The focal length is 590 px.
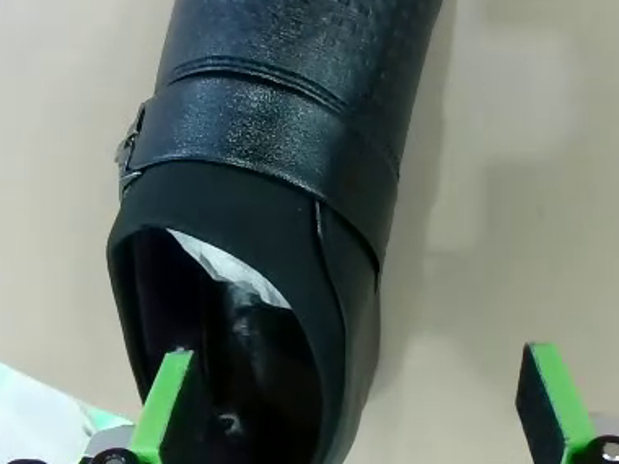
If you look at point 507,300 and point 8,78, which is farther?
point 8,78

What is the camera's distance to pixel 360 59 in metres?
0.140

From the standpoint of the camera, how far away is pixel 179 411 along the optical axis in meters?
0.120

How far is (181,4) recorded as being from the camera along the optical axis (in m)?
0.157

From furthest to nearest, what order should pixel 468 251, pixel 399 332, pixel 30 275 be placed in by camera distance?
pixel 30 275 > pixel 399 332 > pixel 468 251

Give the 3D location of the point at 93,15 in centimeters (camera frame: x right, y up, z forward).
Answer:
(-9.6, 9.2, 23.4)

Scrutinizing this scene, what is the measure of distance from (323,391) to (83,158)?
0.176m

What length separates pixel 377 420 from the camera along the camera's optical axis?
247 millimetres

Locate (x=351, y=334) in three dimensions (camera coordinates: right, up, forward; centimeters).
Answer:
(1.0, -2.5, 14.1)

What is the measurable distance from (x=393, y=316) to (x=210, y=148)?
12.2 cm

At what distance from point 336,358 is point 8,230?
0.236 metres

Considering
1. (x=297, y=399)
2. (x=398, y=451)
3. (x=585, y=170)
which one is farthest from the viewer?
(x=398, y=451)

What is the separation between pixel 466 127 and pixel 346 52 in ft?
0.238

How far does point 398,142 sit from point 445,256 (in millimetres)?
69

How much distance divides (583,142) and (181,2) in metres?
0.136

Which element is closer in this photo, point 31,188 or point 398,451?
point 398,451

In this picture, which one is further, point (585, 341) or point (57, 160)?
point (57, 160)

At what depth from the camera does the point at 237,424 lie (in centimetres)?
16.4

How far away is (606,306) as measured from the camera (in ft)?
0.642

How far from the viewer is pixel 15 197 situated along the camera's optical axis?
286 millimetres

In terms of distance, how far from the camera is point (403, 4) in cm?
14.5

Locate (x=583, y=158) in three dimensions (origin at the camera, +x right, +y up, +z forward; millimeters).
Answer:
(92, 24, 183)

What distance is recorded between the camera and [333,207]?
136 mm
